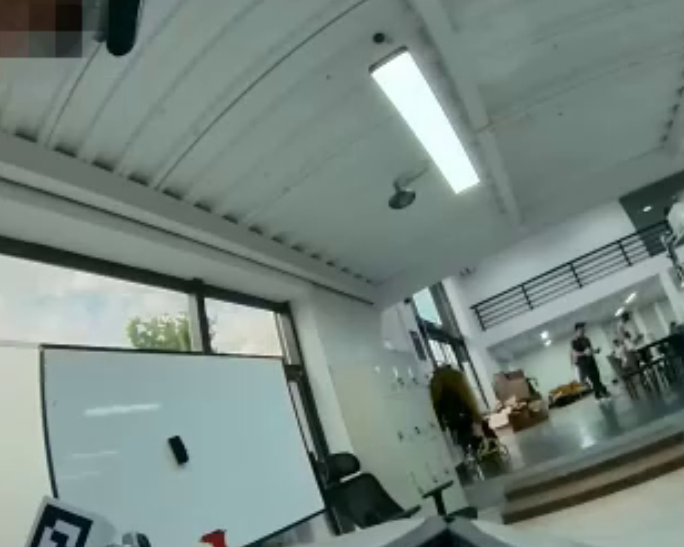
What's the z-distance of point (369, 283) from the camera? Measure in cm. Depth: 423.3 centimeters.
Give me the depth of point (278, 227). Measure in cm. About 297.8 centimeters from the camera.
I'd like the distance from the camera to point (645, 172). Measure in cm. The depth is 267.6 centimeters.
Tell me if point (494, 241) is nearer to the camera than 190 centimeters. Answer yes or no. No
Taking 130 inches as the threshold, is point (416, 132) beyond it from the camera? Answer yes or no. No
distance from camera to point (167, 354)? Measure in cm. That's 157.4 centimeters.
